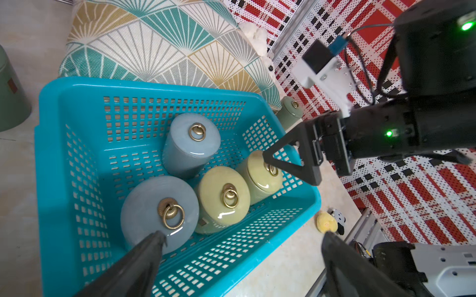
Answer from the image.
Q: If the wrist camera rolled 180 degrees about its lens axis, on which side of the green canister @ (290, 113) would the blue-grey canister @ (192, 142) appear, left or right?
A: right
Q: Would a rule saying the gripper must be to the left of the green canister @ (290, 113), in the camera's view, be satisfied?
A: yes
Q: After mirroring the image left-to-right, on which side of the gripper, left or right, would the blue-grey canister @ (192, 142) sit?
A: right
